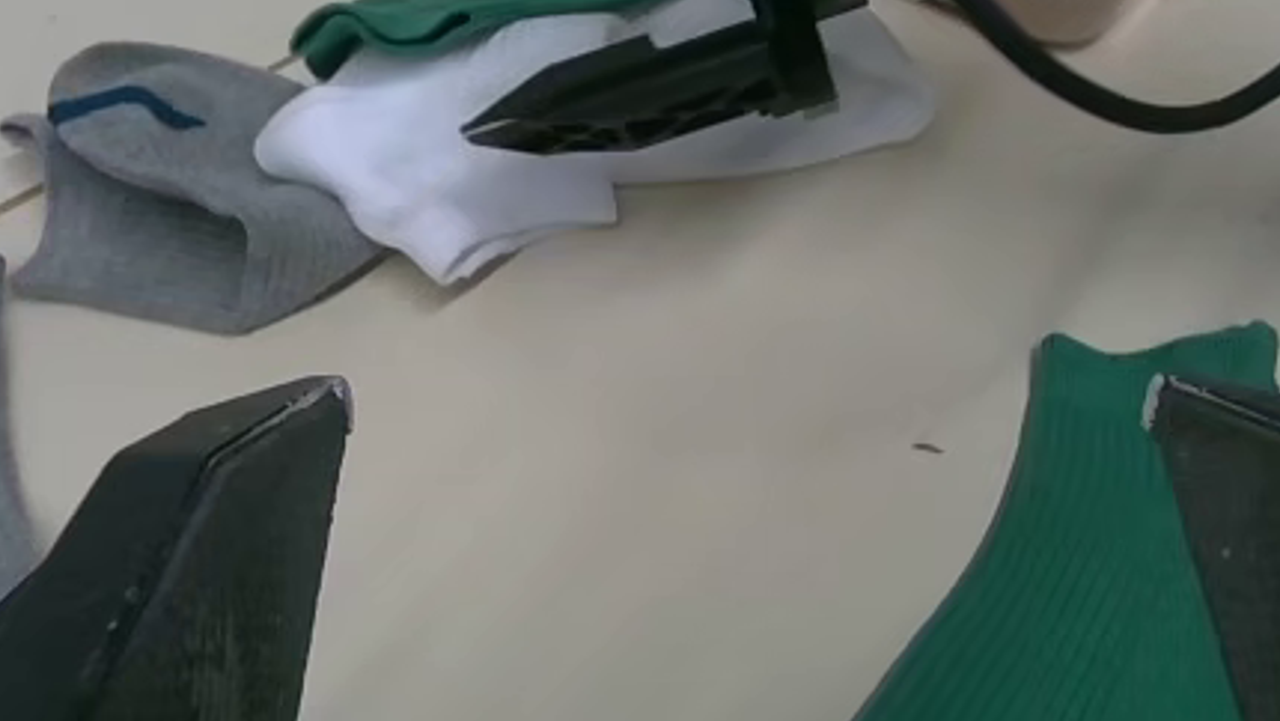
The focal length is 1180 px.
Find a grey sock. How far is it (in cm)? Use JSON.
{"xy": [168, 227], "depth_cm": 29.9}
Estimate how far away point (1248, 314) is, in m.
0.33
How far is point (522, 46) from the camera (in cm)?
31.8
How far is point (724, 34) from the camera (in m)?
0.27
